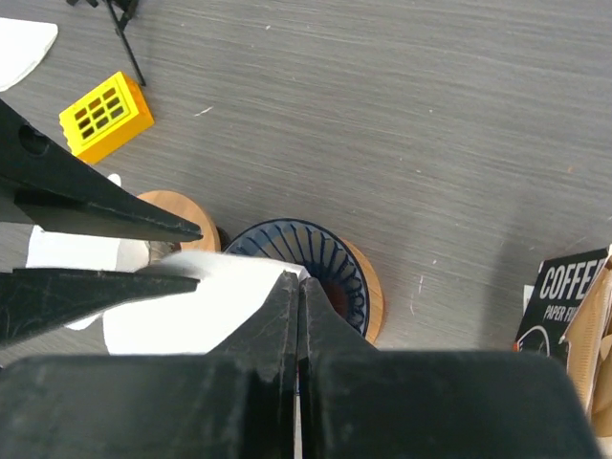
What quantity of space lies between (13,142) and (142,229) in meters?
0.061

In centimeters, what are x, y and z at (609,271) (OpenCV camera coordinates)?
(18.9, 2.6, 25.3)

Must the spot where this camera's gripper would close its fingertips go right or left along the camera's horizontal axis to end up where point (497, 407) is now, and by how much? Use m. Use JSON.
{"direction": "right", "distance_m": 0.017}

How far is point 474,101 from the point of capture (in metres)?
0.411

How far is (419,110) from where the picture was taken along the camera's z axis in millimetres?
424

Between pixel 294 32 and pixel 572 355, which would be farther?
pixel 294 32

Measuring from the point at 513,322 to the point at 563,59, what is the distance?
0.257 metres

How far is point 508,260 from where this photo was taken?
0.379 m

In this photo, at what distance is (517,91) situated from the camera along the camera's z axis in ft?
1.318

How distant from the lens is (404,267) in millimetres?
402

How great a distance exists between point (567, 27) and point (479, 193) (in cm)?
18.5

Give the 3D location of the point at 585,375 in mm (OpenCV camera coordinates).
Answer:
(165, 86, 240)

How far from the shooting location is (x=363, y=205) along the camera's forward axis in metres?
0.422

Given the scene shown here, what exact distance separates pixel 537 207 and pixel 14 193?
396mm

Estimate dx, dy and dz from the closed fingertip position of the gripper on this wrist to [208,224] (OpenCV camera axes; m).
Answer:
(-0.081, -0.024, 0.207)

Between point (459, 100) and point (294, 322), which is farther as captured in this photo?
point (459, 100)

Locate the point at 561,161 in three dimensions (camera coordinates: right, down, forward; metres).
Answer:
(0.238, -0.063, 0.381)

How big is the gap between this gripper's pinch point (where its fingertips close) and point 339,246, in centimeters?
8.0

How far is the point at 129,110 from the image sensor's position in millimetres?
476

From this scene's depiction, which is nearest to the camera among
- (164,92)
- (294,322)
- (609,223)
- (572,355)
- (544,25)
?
(294,322)

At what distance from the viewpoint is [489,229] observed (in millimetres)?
388

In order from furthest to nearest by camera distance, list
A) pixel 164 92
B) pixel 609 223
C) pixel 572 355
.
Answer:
1. pixel 164 92
2. pixel 609 223
3. pixel 572 355

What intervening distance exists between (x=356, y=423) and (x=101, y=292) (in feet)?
0.398

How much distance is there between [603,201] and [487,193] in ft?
0.323

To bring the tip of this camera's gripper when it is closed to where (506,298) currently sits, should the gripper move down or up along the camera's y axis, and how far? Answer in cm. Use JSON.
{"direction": "down", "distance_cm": 4.3}

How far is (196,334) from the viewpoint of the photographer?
0.553ft
